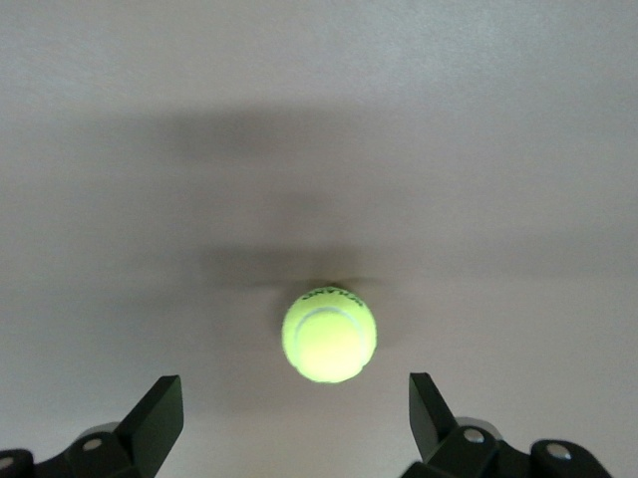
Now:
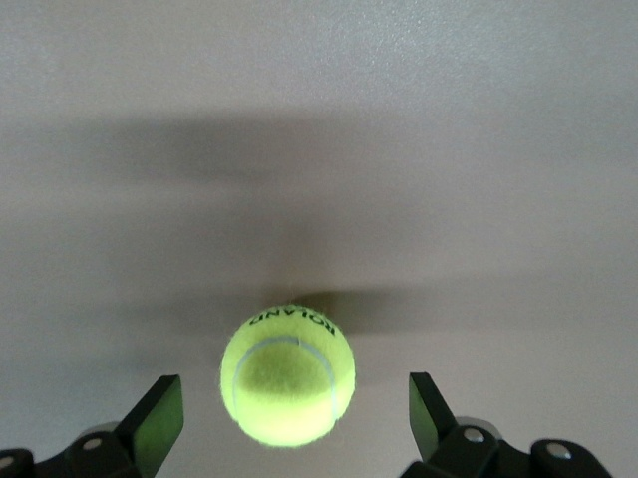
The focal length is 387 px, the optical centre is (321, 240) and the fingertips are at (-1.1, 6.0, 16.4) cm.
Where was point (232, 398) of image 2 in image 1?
[293, 350]
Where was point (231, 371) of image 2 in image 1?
[292, 331]
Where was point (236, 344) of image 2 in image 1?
[294, 313]
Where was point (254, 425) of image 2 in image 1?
[308, 368]
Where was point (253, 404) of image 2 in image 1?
[308, 354]
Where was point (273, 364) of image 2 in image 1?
[321, 327]
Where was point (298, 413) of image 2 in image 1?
[337, 359]
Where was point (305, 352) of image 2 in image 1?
[342, 318]
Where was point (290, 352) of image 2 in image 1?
[332, 318]
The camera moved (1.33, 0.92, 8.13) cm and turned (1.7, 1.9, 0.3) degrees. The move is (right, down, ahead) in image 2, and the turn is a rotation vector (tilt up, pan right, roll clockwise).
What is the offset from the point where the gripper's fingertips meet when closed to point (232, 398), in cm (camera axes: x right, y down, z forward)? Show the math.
Same point in image 1: (293, 350)
Lens distortion: small
Corrected for the turn = (293, 350) rotated by (-1.7, -1.9, -0.3) degrees = (280, 363)
Parallax in x = 280 - 232 = 48 px
Pixels from centre = 280 - 321 = -41 px
Depth = (focal length * move right - pixels from centre * move ahead) / parallax = (387 * 1.33 - (-41) * 8.13) / 48 = (514.71 - (-333.33)) / 48 = 848.04 / 48 = 17.7 cm
Right of the camera = (x - centre x) * depth / focal length = (232 - 321) * 17.7 / 387 = -4.1 cm
Down from the camera = (y - centre y) * depth / focal length = (398 - 240) * 17.7 / 387 = 7.2 cm
Offset = (right, down, depth) - fingertips = (-4.1, 7.2, 17.7) - (-1.1, 6.0, 16.4) = (-3.0, 1.2, 1.3) cm
Between the fingers? maybe
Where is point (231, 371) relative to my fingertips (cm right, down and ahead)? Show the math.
Same point in image 1: (292, 331)
Lens distortion: small
Corrected for the turn = (292, 331) rotated by (-1.7, -1.9, -0.3) degrees = (279, 344)
Parallax in x = 279 - 231 = 48 px
Pixels from centre = 279 - 321 = -42 px
Depth = (focal length * move right - pixels from centre * move ahead) / parallax = (387 * 1.33 - (-42) * 8.13) / 48 = (514.71 - (-341.46)) / 48 = 856.17 / 48 = 17.8 cm
Right of the camera = (x - centre x) * depth / focal length = (231 - 321) * 17.8 / 387 = -4.1 cm
Down from the camera = (y - centre y) * depth / focal length = (371 - 240) * 17.8 / 387 = 6.0 cm
Offset = (right, down, depth) - fingertips = (-4.1, 6.0, 17.8) - (-1.1, 6.0, 16.4) = (-3.0, 0.0, 1.4) cm
Between the fingers? maybe
